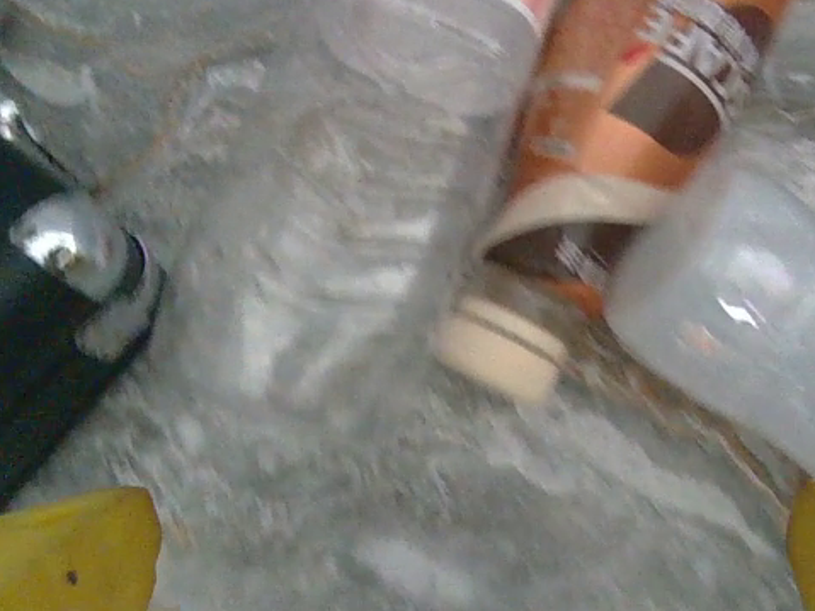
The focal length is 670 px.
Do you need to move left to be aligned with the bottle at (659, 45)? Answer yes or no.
no

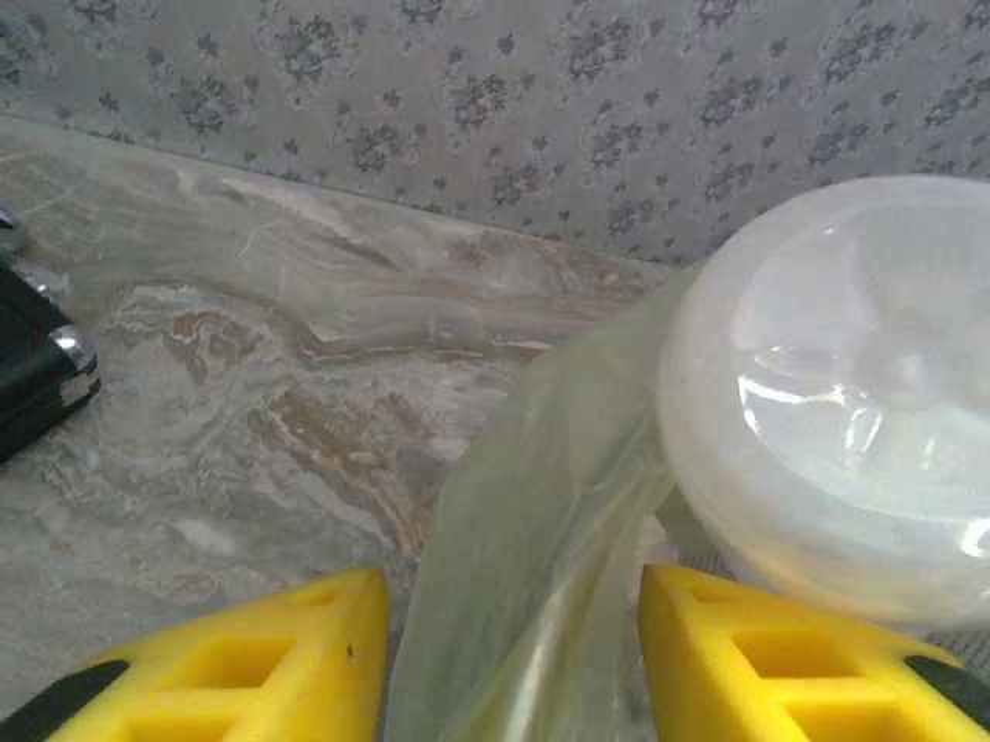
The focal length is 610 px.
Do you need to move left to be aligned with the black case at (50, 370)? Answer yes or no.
yes

